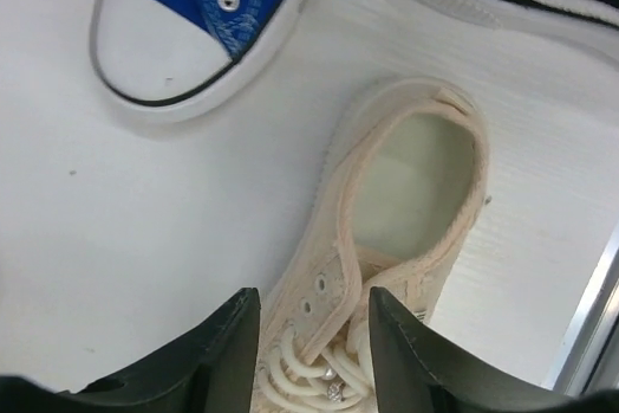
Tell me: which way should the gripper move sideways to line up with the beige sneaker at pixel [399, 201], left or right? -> right
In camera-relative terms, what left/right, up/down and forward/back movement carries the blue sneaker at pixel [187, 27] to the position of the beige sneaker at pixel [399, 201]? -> right by 4.2 in, down by 3.2 in and forward by 1.2 in
